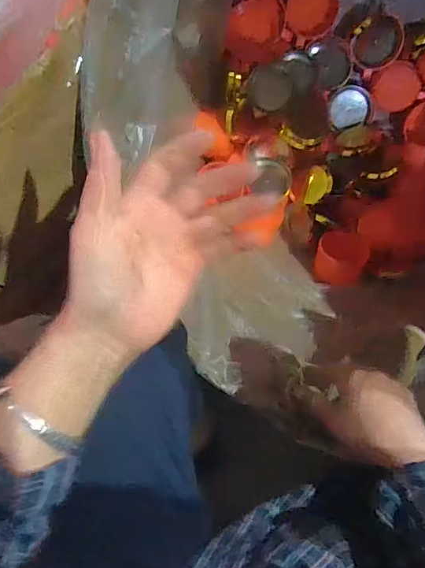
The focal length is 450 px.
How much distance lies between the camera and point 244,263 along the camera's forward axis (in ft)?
2.571

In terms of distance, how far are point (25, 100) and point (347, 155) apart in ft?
2.019

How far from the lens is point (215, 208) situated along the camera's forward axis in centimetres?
31.8

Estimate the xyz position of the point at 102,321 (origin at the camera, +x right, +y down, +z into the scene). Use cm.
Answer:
(-6.6, 2.3, 26.9)

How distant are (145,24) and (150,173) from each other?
0.586 feet

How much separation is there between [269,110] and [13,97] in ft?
1.825

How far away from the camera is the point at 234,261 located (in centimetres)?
77.2

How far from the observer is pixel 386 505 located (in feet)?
1.217

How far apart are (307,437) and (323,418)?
12.4 cm

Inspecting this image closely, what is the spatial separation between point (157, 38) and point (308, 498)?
0.454 metres

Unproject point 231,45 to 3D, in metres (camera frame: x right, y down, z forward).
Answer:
(0.033, -0.408, 0.751)

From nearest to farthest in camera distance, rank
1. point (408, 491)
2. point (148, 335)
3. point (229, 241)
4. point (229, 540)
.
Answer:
point (148, 335) < point (229, 241) < point (408, 491) < point (229, 540)

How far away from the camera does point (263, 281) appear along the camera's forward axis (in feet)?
2.541

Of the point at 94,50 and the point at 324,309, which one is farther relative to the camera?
the point at 324,309

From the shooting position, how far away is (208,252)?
32.6 centimetres

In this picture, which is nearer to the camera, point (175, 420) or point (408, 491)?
point (408, 491)

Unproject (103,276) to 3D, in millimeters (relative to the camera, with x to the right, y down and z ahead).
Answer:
(-64, -4, 263)

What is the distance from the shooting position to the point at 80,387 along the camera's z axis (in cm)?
27.8

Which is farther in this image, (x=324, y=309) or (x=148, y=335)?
(x=324, y=309)

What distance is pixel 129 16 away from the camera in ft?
1.230

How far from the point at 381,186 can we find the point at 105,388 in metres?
0.699

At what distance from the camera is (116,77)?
0.402 meters

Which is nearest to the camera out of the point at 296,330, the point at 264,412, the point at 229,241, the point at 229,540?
the point at 229,241
